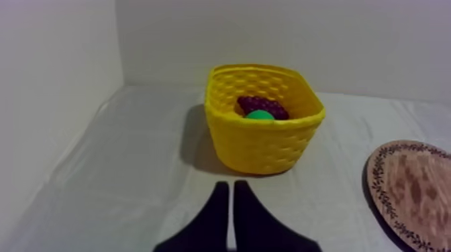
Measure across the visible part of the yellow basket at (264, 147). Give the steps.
Real span: about 17.0 cm
Edges: (207, 119), (322, 119)
Apparent span = 322 - 207 = 115 px
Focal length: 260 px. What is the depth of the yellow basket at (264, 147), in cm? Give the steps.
Depth = focal length * real span / apparent span = 260 * 17.0 / 115 = 38.4 cm
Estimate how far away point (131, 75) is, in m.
0.713
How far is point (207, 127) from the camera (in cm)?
53.9
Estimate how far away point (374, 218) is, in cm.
32.6
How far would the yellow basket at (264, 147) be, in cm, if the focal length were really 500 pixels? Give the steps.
Depth = focal length * real span / apparent span = 500 * 17.0 / 115 = 73.9 cm
